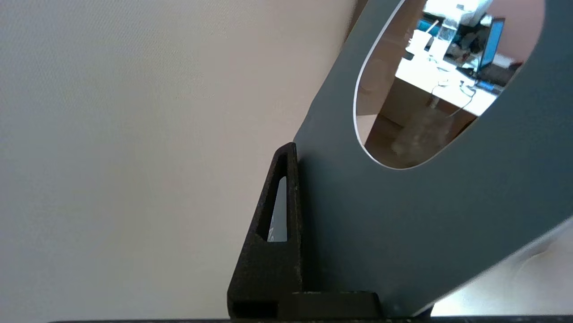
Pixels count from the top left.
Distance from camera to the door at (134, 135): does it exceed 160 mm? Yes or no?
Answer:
Yes
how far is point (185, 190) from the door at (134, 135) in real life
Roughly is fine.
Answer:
87 mm
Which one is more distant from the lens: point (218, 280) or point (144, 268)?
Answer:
Point (218, 280)
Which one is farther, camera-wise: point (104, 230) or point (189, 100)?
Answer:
Point (104, 230)
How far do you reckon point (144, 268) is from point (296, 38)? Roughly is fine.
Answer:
310 mm
